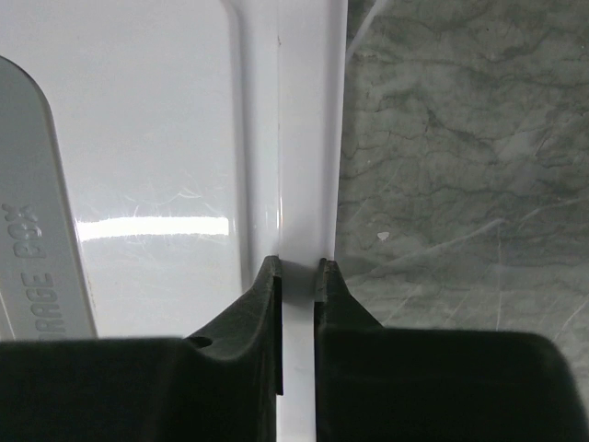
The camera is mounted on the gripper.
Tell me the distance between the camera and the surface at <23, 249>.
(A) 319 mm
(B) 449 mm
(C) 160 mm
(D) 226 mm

C

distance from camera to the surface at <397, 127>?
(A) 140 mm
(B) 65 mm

A

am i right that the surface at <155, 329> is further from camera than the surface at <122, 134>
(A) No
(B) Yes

B

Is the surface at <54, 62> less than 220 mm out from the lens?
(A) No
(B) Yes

B

